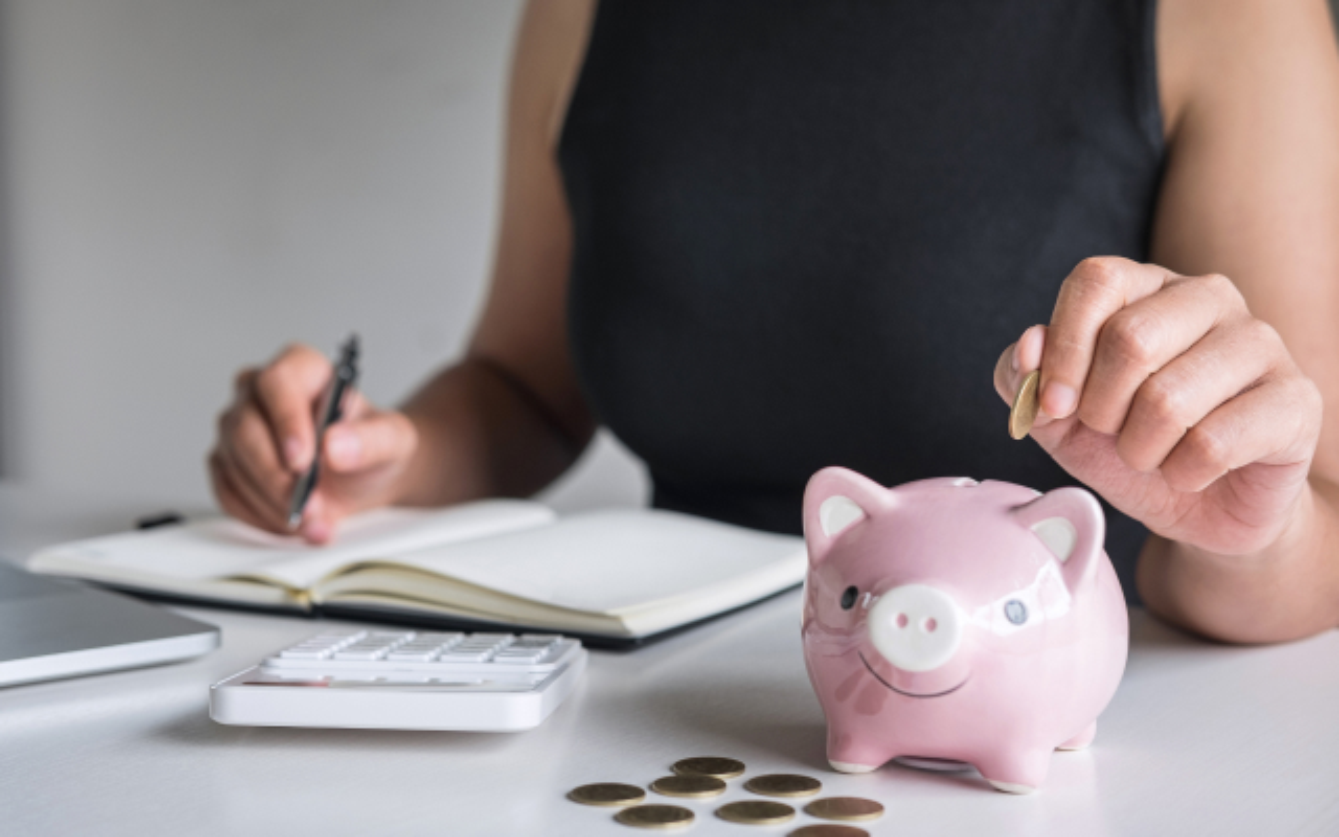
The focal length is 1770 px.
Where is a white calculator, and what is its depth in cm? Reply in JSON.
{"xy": [406, 681], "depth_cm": 51.0}
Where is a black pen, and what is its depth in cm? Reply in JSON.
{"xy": [325, 421], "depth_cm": 80.8}
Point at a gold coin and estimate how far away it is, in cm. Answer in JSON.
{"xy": [844, 808], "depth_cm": 45.5}
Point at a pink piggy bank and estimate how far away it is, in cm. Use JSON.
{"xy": [961, 624], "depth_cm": 46.0}
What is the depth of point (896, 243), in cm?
81.2
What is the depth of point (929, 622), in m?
0.46
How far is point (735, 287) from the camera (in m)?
0.86
